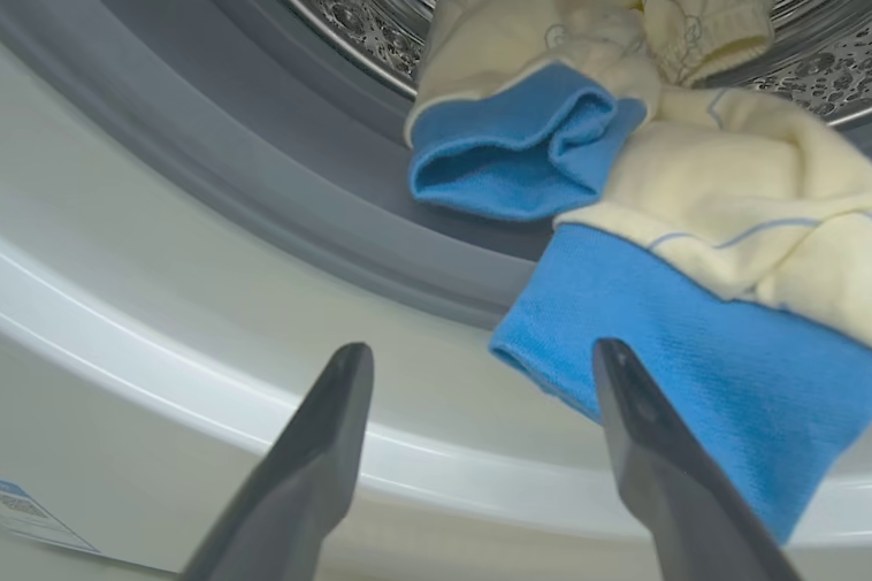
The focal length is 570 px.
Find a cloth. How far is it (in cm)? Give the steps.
Position in the image: (775, 388)
Opposite edges: (540, 261), (839, 453)
Size in the image = √((839 − 540)² + (453 − 261)²) = 355 px
Real size ≈ 7.8 cm
Distance = focal length × real size / size in the image = 570 × 7.8 / 355 = 12.5 cm
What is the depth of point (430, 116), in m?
0.181
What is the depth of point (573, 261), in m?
0.145
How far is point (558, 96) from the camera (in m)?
0.158
